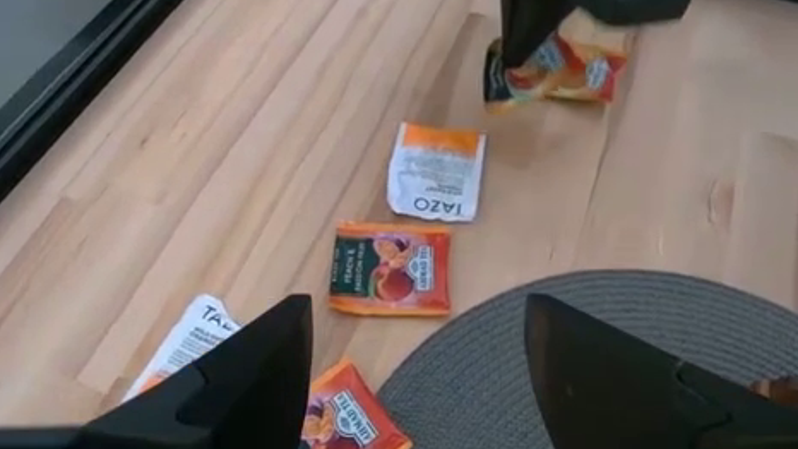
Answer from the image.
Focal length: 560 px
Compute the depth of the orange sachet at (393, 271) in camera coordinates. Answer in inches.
14.0
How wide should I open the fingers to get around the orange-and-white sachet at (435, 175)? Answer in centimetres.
6.5
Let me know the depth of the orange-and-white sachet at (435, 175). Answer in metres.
0.392
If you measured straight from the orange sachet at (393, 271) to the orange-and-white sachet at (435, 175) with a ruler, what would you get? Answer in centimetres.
8.0
